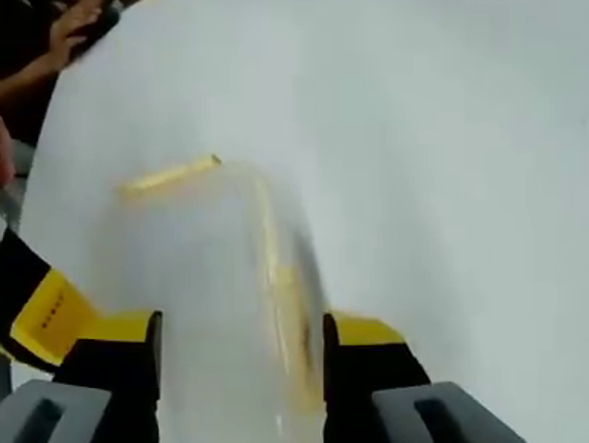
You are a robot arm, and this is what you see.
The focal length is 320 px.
Operator: Point (141, 332) and point (54, 210): which is further from the camera?
Robot: Point (54, 210).
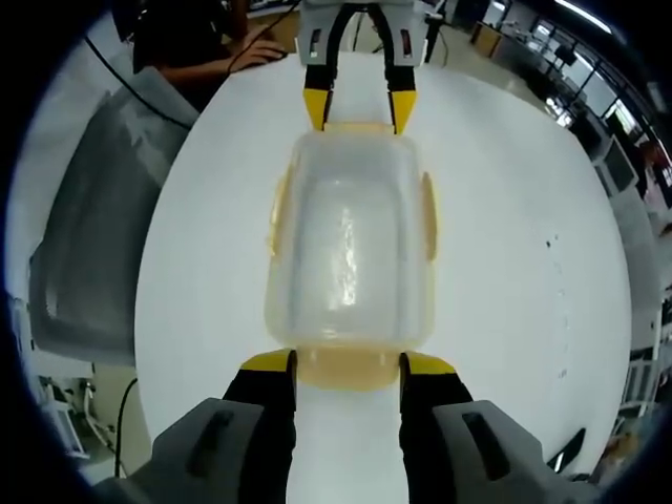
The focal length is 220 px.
Operator: Point (509, 328) and point (406, 83): which is further from the camera?
Robot: Point (509, 328).
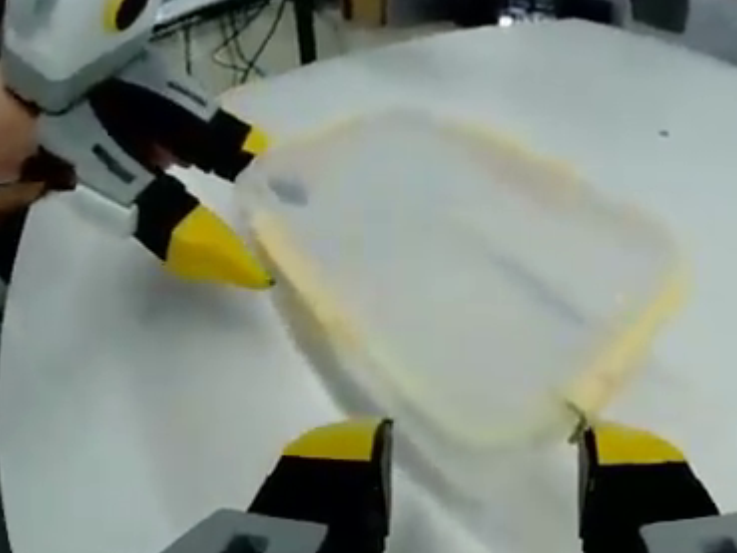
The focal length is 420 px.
Operator: Point (342, 384) and point (122, 332): which is further from the camera?
Robot: Point (122, 332).
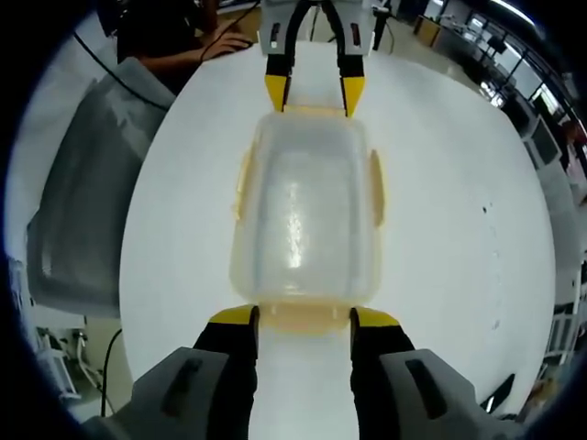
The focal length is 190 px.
Operator: Point (400, 70) and point (359, 133): which is further from the camera?
Robot: Point (400, 70).
